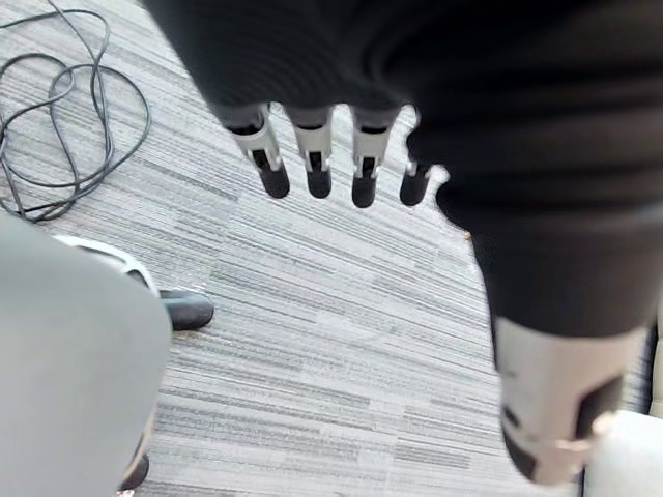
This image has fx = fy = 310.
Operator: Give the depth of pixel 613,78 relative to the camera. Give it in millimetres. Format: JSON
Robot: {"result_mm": 35}
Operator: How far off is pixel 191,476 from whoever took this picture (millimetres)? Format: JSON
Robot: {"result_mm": 531}
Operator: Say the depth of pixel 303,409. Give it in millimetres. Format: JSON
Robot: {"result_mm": 611}
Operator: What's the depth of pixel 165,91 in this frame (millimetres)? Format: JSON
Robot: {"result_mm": 578}
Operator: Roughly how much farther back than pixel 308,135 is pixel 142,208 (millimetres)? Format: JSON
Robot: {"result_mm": 409}
